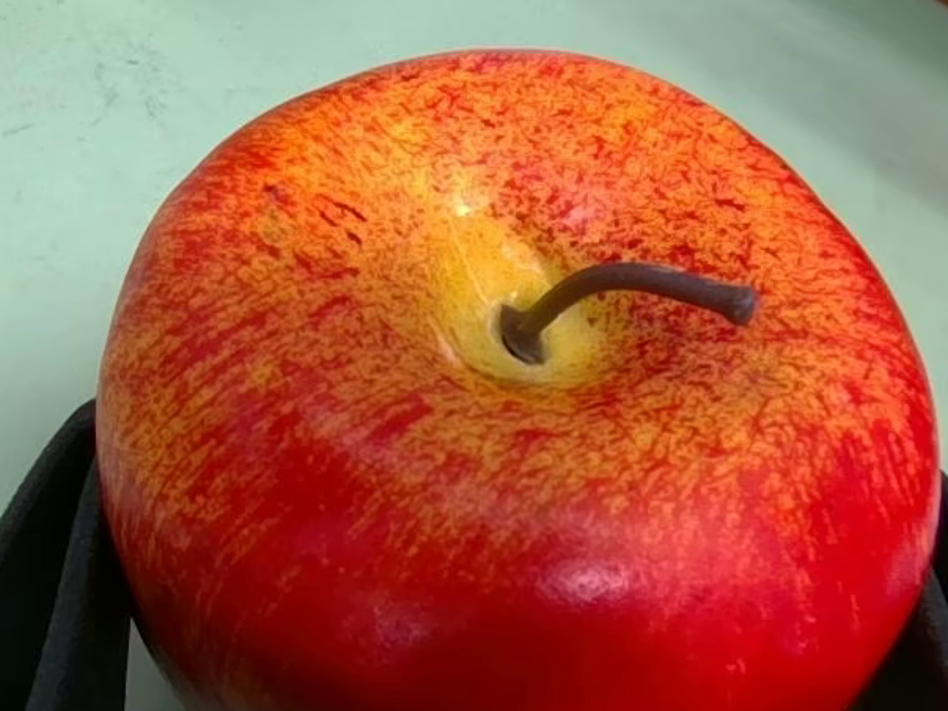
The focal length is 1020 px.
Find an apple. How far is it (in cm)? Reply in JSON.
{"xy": [529, 521], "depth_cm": 6.9}
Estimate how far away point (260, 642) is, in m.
0.073
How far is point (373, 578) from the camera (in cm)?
6.9
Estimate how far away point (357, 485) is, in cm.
7.1
